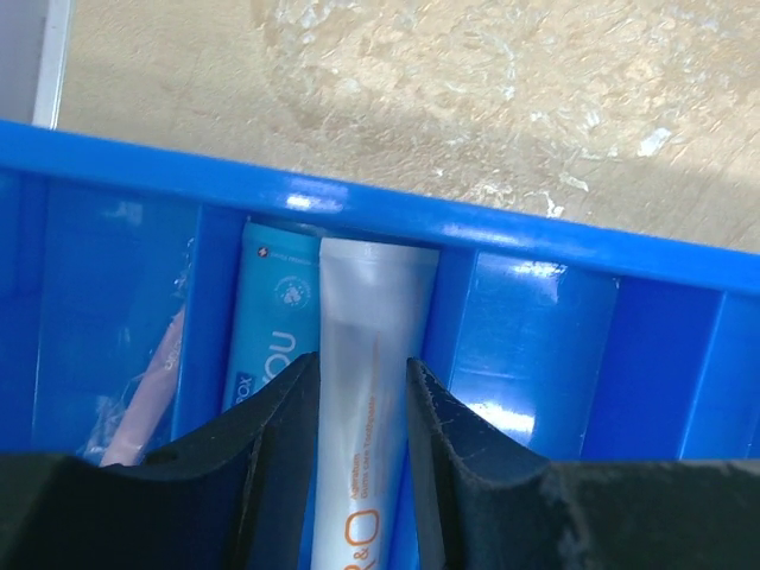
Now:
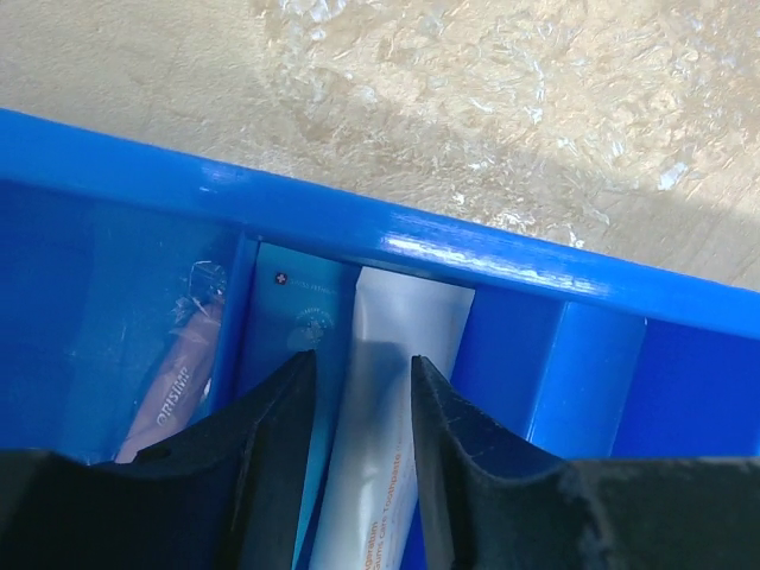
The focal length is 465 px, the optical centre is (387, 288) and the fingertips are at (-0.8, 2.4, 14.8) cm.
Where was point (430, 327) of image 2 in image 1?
[398, 289]
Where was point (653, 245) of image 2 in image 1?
[637, 210]
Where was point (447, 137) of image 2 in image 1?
[424, 117]
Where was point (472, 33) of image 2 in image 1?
[443, 24]
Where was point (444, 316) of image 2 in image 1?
[411, 278]
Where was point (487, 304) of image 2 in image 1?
[450, 260]
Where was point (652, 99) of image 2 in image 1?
[627, 69]
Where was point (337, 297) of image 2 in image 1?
[311, 266]
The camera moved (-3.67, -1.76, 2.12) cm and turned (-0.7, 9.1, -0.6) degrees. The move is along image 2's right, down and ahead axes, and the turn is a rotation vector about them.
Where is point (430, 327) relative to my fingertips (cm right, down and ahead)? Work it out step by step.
In image 1: (398, 289)
Lens distortion: small
With the camera's turn undone = (398, 289) rotated by (0.7, -9.1, 0.6) degrees = (324, 283)
Parallax in x = 324 − 430 = -106 px
Pixels from centre = 324 − 387 = -63 px
Depth = (focal length × move right − pixels from centre × move ahead) ÷ parallax = (465 × (-3.67) − (-63) × 2.12) ÷ (-106) = (-1706.55 − (-133.56)) ÷ (-106) = -1572.99 ÷ (-106) = 14.8 cm
Right of the camera = (x − centre x) × depth ÷ focal length = (430 − 387) × 14.8 ÷ 465 = 1.4 cm
Down from the camera = (y − centre y) × depth ÷ focal length = (327 − 288) × 14.8 ÷ 465 = 1.2 cm
Offset = (right, down, depth) − fingertips = (1.4, 1.2, 14.8) − (-0.8, 2.4, 14.8) = (2.2, -1.2, 0.0) cm
Would the fingertips close on that exact spot? maybe
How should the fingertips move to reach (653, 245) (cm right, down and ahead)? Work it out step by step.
In image 1: (637, 210)
Lens distortion: small
With the camera's turn undone = (637, 210) rotated by (0.7, -9.1, 0.6) degrees = (550, 212)
Parallax in x = 550 − 653 = -103 px
Pixels from centre = 550 − 387 = 163 px
Depth = (focal length × move right − pixels from centre × move ahead) ÷ parallax = (465 × (-3.67) − 163 × 2.12) ÷ (-103) = (-1706.55 − 345.56) ÷ (-103) = -2052.11 ÷ (-103) = 19.9 cm
Right of the camera ≈ 11.5 cm
Down from the camera ≈ -1.9 cm
Offset = (right, down, depth) − fingertips = (11.5, -1.9, 19.9) − (-0.8, 2.4, 14.8) = (12.3, -4.3, 5.1) cm
Would the fingertips close on that exact spot? no
